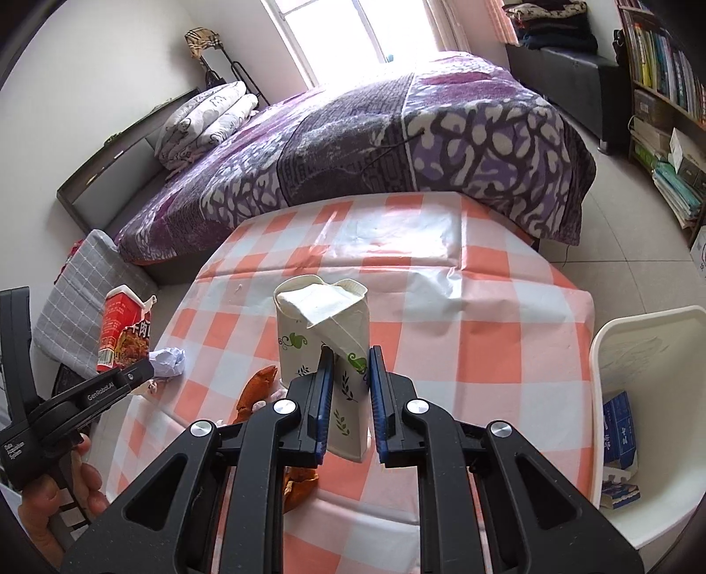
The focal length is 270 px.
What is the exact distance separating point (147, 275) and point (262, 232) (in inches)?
43.49

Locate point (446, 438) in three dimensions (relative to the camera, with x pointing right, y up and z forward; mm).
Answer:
(25, -40, 62)

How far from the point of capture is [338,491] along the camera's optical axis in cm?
17.7

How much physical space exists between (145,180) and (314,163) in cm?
168.3

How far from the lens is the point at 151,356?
307mm

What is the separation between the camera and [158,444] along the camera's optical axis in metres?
0.261

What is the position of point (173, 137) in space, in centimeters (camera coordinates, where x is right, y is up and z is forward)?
(-110.7, 92.8, 121.5)

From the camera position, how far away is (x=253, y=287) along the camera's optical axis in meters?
0.369

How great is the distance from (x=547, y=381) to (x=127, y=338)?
1.148ft

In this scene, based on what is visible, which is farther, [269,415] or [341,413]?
[341,413]

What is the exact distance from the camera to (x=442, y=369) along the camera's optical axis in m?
0.213

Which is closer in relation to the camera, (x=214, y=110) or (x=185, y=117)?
(x=185, y=117)

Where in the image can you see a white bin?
[644, 398]

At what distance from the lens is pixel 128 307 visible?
0.611 feet

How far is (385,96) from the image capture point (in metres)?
0.518

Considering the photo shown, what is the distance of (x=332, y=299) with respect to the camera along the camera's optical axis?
125mm

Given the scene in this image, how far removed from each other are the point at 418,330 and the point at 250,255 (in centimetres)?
31.2

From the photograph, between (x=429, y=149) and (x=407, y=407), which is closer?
(x=407, y=407)
